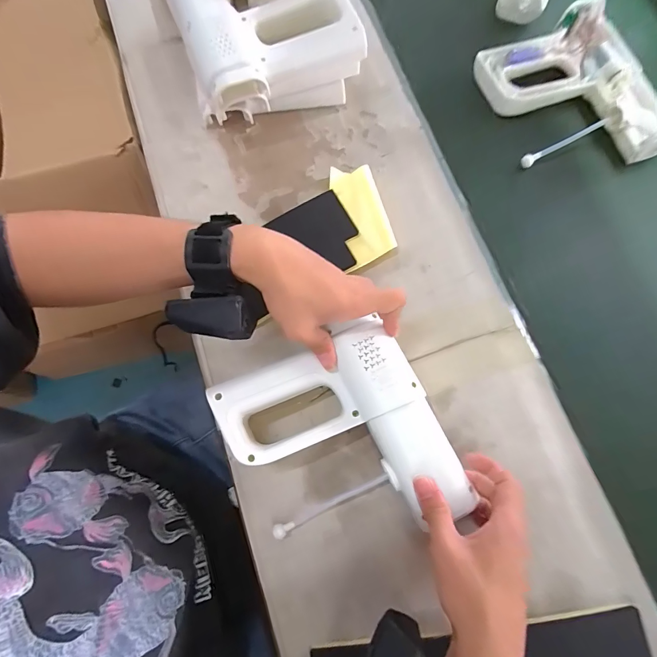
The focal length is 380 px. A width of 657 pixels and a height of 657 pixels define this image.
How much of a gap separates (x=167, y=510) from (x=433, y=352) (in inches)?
12.92

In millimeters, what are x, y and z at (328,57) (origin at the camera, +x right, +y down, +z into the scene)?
(1, -301, 436)

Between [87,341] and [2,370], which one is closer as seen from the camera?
[2,370]

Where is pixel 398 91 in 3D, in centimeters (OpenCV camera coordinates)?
(8.9, -29.6, 48.7)

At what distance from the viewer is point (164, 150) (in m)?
0.496

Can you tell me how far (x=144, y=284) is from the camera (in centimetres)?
32.3

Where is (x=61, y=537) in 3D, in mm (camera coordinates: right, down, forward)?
(-193, 152, 274)

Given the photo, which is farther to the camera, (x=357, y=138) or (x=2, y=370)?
(x=357, y=138)

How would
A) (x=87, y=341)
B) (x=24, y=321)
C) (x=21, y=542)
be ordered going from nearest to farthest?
(x=21, y=542) → (x=24, y=321) → (x=87, y=341)

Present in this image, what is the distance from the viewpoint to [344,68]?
1.489ft

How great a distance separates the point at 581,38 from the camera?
51.4cm

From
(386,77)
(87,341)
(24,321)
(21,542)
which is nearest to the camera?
(21,542)

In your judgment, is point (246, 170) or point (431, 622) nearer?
point (431, 622)

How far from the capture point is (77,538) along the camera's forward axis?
283 mm

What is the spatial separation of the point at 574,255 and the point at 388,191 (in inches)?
11.10

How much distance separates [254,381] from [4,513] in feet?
0.620

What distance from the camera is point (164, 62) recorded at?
0.518 metres

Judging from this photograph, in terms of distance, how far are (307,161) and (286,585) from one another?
18.22 inches

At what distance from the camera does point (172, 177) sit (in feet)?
1.611

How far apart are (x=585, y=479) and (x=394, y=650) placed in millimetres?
240

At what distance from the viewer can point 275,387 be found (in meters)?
0.345

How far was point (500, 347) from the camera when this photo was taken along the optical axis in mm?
400

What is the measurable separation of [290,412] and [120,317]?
1.149 feet
